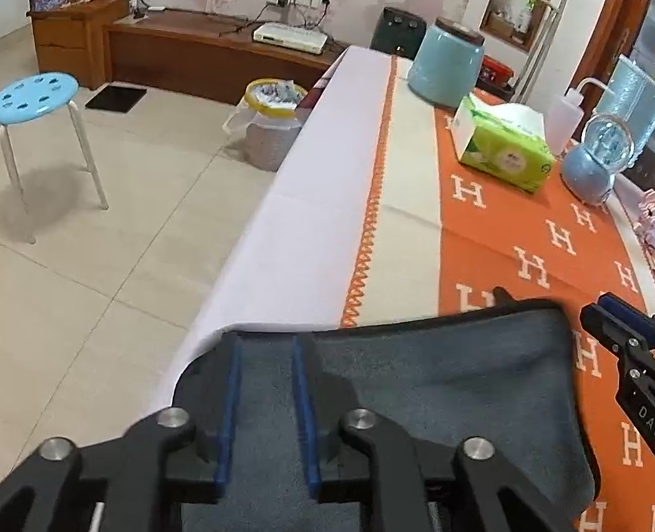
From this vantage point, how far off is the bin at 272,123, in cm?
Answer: 139.2 cm
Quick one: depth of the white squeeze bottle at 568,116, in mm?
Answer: 546 mm
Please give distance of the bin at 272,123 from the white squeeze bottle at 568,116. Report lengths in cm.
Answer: 110.3 cm
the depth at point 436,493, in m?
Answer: 0.072 m
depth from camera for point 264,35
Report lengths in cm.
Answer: 155.1 cm
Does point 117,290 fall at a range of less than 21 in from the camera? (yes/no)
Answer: No
